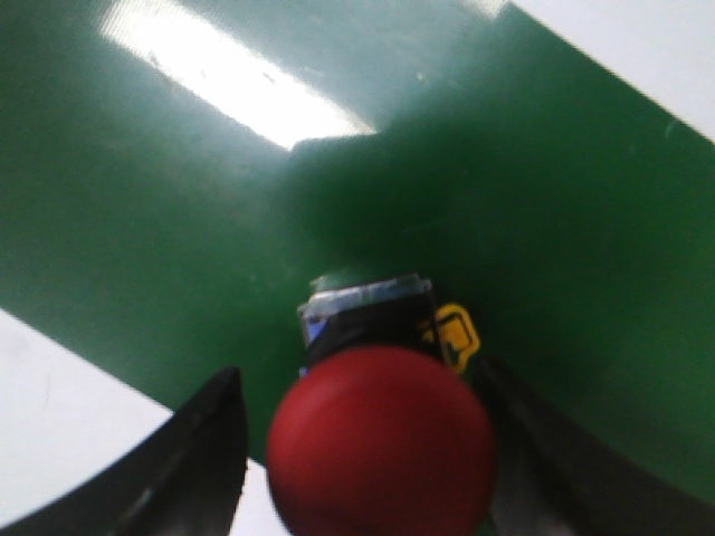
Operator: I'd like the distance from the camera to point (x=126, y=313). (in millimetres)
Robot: around 162 mm
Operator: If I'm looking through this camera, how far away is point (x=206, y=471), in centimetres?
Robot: around 8.6 cm
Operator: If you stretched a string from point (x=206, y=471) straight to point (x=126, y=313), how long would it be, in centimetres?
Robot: around 8.9 cm
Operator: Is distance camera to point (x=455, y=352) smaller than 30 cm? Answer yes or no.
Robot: yes
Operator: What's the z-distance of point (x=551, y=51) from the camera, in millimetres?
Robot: around 148 mm
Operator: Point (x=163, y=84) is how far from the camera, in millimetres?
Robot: around 151 mm
